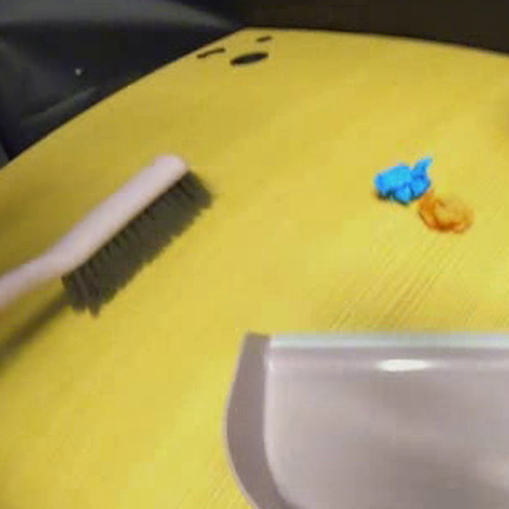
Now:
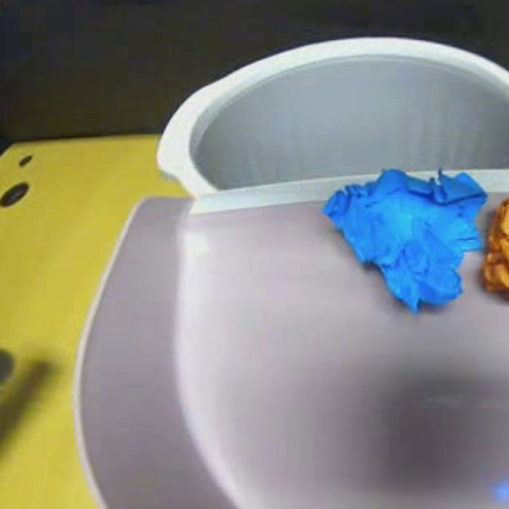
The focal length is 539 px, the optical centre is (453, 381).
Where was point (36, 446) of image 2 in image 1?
[230, 275]
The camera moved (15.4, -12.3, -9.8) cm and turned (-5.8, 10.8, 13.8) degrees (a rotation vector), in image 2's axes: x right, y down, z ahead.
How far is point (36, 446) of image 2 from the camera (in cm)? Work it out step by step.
Match in image 1: (230, 275)
Lens distortion: too large to triangulate
Depth: about 36.0 cm
